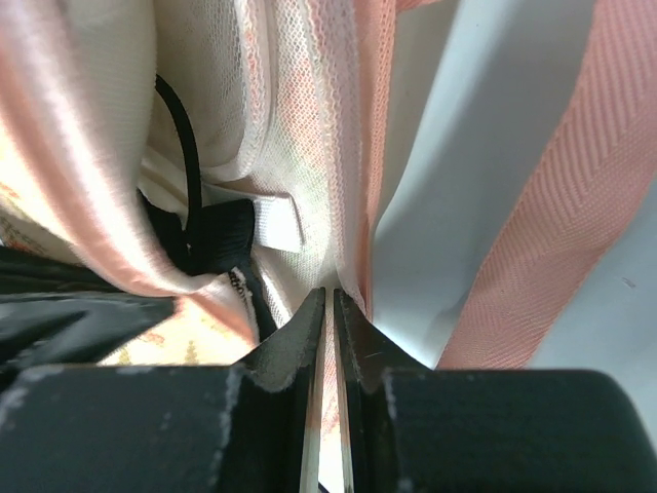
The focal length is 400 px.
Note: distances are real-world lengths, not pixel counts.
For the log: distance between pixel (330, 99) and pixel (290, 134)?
about 2 centimeters
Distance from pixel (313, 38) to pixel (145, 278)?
about 9 centimeters
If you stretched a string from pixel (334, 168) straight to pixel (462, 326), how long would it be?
about 6 centimeters
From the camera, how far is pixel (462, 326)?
about 11 centimeters
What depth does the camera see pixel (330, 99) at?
about 9 centimeters
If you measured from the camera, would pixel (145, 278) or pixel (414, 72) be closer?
pixel (414, 72)
